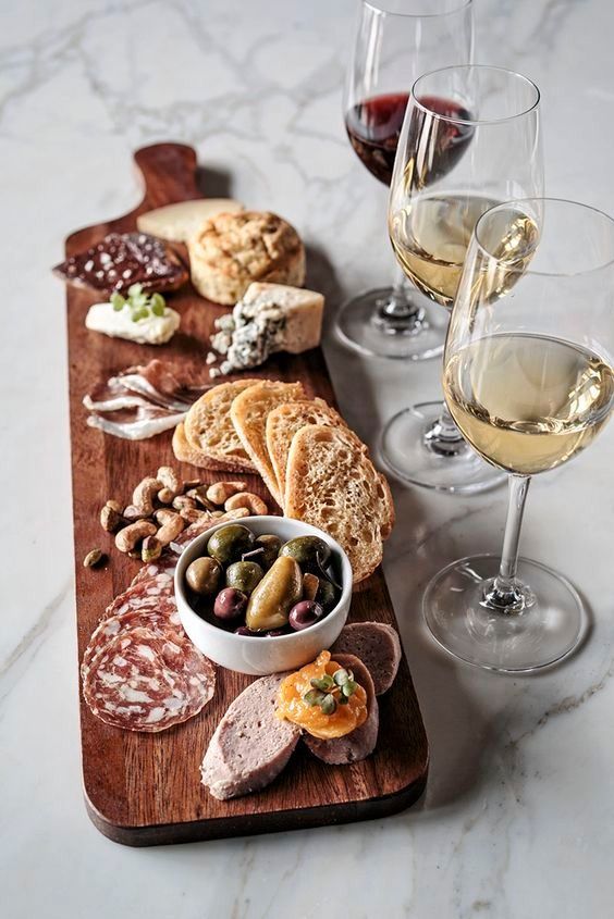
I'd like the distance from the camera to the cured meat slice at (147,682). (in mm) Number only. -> 850
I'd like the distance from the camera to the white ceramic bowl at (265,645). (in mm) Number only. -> 817
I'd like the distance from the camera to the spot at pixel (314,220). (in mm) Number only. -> 1262
